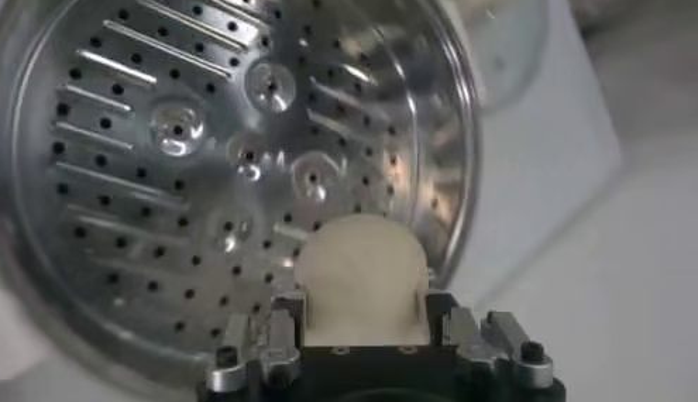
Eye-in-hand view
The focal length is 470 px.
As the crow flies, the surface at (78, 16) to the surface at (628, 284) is 23.0 inches.
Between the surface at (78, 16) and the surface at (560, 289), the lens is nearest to the surface at (78, 16).
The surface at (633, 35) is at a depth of 42.0 inches.
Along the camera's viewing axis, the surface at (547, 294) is 22.8 inches out.
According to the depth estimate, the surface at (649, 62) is 37.0 inches from the camera.
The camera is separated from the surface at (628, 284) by 20.8 inches.
